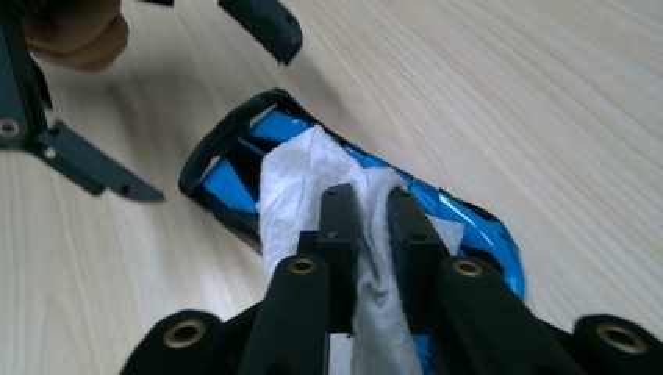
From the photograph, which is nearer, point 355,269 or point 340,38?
point 355,269

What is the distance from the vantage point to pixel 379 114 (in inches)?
7.64

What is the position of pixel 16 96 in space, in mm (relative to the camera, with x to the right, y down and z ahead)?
(-96, -28, 103)

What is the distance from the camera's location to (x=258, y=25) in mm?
152

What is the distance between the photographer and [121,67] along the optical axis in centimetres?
23.9

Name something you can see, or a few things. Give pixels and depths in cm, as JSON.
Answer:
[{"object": "wipe", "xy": [313, 177], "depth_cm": 9.4}]

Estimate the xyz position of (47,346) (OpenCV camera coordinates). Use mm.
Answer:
(-127, 71, 151)

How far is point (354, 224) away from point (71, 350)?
0.154 metres

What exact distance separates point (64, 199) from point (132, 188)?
0.111 metres

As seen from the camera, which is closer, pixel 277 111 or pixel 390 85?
pixel 277 111

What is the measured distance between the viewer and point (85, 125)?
215 mm

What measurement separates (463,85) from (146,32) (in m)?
0.232

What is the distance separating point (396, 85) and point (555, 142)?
91 millimetres

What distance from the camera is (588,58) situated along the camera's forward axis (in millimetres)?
198

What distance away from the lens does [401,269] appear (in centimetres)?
7.3

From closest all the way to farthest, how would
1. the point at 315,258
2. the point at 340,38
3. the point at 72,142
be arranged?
the point at 315,258, the point at 72,142, the point at 340,38

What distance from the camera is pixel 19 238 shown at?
17.9 centimetres

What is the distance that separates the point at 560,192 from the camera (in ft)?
0.526
